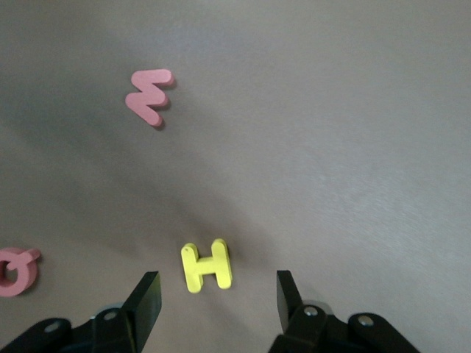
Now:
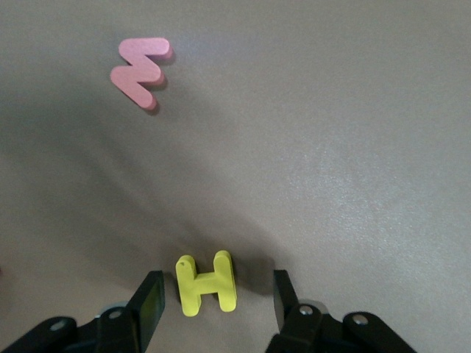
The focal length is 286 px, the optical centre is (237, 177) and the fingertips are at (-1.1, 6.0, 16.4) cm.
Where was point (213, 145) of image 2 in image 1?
[209, 152]
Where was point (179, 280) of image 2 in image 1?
[184, 262]
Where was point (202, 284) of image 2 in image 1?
[203, 266]
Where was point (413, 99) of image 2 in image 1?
[374, 110]
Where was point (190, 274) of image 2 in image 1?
[193, 258]
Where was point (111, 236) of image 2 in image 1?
[128, 228]
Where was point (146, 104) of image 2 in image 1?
[153, 122]
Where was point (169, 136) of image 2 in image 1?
[173, 147]
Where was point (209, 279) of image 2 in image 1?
[209, 262]
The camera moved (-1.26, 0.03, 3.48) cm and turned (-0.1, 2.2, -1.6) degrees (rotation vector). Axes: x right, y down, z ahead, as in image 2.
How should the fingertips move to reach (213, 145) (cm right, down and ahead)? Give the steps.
Match in image 1: (209, 152)
Lens distortion: small
Without the rotation = (209, 152) rotated by (0.1, -2.2, 1.6) degrees = (199, 150)
Disparity in x = 199 - 213 = -14 px
Pixels from centre = 199 - 237 = -38 px
Depth = (focal length * move right - pixels from centre * move ahead) / disparity = (286 * (-1.26) - (-38) * 3.48) / (-14) = (-360.36 - (-132.24)) / (-14) = -228.12 / (-14) = 16.3 cm
Right of the camera = (x - centre x) * depth / focal length = (213 - 237) * 16.3 / 286 = -1.4 cm
Down from the camera = (y - centre y) * depth / focal length = (145 - 177) * 16.3 / 286 = -1.8 cm
From the fingertips = (right, down, depth) - fingertips = (-1.4, -1.8, 16.3) - (-1.1, 6.0, 16.4) = (-0.3, -7.8, -0.1) cm
If I closed now, would that point be between the fingertips? no
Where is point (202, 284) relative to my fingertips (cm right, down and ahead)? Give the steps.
Match in image 1: (203, 266)
Lens distortion: small
Without the rotation = (203, 266) rotated by (0.1, -2.2, 1.6) degrees = (189, 265)
Disparity in y = 265 - 284 = -19 px
Pixels from centre = 265 - 177 = 88 px
Depth = (focal length * move down - pixels from centre * move ahead) / disparity = (286 * 0.03 - 88 * 3.48) / (-19) = (8.58 - 306.24) / (-19) = -297.66 / (-19) = 15.7 cm
Right of the camera = (x - centre x) * depth / focal length = (202 - 237) * 15.7 / 286 = -1.9 cm
Down from the camera = (y - centre y) * depth / focal length = (284 - 177) * 15.7 / 286 = 5.9 cm
From the fingertips = (right, down, depth) - fingertips = (-1.9, 5.9, 15.7) - (-1.1, 6.0, 16.4) = (-0.8, -0.1, -0.7) cm
If I closed now, would that point be between the fingertips? yes
